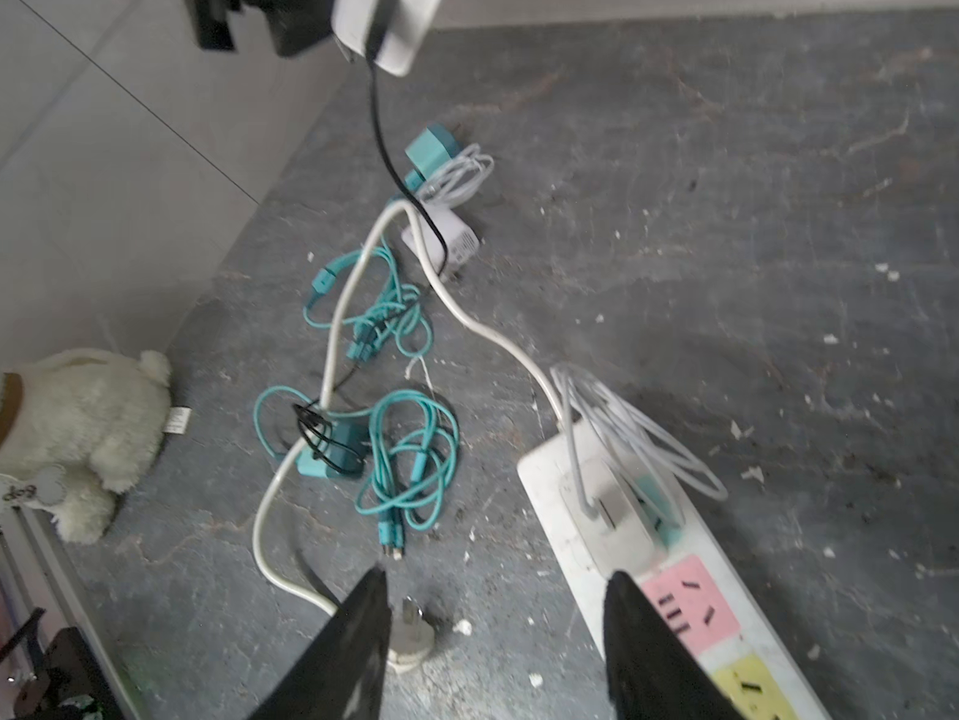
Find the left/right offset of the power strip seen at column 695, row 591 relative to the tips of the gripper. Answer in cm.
Right by 9.5 centimeters.

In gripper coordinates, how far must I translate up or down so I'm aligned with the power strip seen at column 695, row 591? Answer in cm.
Down by 10.0 centimeters.

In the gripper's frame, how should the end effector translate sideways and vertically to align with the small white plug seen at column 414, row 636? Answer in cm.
Left by 5.3 centimeters / down by 16.5 centimeters.

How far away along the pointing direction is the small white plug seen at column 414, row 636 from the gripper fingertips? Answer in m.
0.088 meters.

